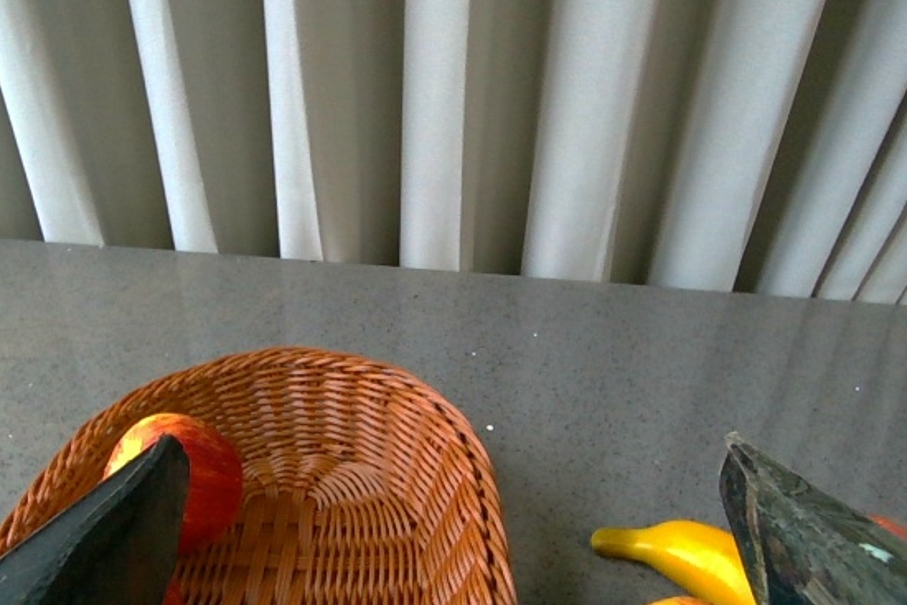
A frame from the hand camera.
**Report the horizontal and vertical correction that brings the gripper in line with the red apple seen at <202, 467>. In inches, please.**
4.0 in to the left / 6.2 in down.

